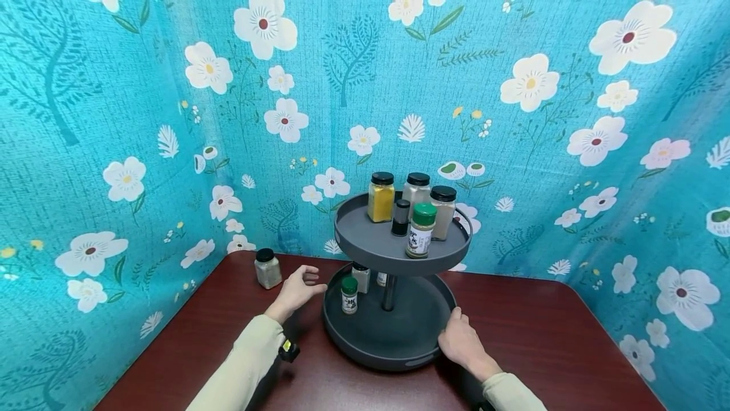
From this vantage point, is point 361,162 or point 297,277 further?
point 361,162

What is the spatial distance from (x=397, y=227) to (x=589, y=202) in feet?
1.529

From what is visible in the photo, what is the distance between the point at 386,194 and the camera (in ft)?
1.685

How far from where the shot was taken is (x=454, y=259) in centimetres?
44.1

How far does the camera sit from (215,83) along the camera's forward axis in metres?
0.567

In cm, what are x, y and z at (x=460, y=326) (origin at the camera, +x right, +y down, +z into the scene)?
(19.5, 25.9, 52.3)

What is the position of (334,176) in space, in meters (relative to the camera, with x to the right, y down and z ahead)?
(-0.060, -0.079, 0.657)

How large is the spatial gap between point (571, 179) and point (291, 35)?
0.635 m

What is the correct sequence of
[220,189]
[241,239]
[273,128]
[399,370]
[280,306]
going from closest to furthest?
[280,306] < [399,370] < [273,128] < [220,189] < [241,239]

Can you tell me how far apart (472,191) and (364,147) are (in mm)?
274

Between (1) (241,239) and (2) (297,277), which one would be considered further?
(1) (241,239)

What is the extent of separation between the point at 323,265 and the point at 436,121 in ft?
1.821

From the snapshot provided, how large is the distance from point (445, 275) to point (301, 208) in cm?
47.0

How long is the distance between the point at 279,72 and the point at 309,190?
29.9 centimetres

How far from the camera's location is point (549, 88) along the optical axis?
48.6 centimetres

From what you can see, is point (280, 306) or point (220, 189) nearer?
point (280, 306)

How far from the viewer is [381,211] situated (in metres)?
0.529

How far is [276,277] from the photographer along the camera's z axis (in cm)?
70.7

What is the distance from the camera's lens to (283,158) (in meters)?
0.635

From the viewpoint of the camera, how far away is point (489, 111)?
1.719 feet

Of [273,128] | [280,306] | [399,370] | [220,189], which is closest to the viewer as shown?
[280,306]

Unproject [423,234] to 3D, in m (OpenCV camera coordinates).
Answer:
(0.099, 0.051, 0.420)

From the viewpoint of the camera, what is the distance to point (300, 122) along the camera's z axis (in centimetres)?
58.5
